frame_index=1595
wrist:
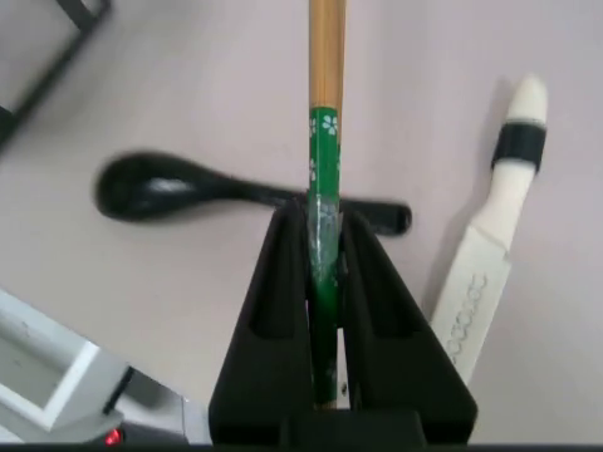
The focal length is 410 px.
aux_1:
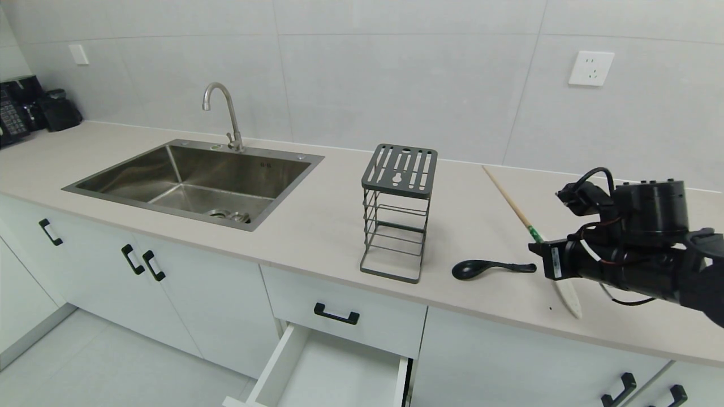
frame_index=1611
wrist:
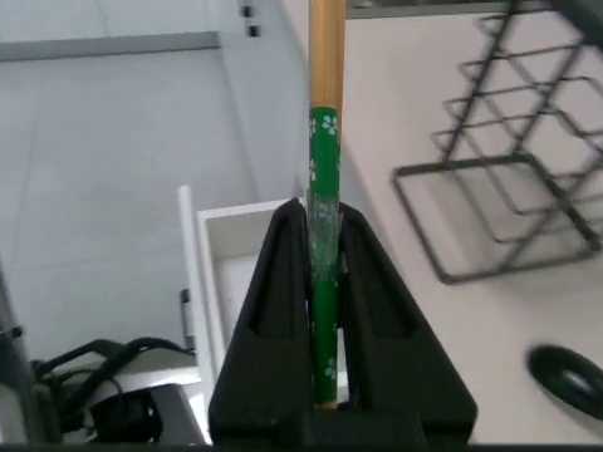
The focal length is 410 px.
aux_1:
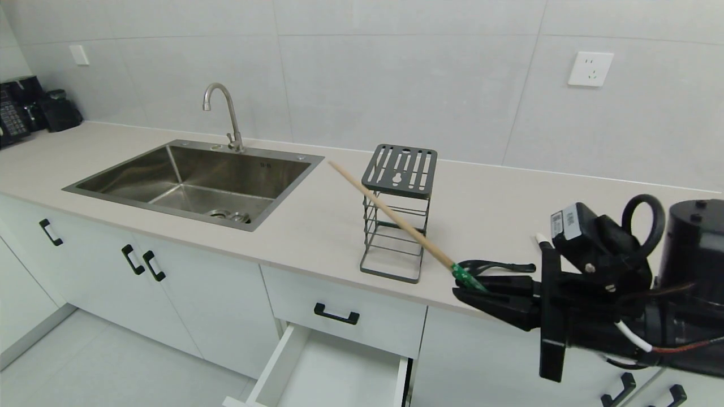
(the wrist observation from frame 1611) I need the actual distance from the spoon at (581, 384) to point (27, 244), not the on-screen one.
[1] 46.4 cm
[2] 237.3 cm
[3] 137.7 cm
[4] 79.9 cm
3
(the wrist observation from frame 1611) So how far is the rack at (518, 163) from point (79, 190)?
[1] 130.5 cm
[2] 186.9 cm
1
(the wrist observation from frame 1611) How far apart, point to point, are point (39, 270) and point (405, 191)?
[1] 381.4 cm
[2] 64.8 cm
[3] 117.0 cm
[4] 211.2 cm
3
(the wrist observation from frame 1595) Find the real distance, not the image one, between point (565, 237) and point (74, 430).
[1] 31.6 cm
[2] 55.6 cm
2
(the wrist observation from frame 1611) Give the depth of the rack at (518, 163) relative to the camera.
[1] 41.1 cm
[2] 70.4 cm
1
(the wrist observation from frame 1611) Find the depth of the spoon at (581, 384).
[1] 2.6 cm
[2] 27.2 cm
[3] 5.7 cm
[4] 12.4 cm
2
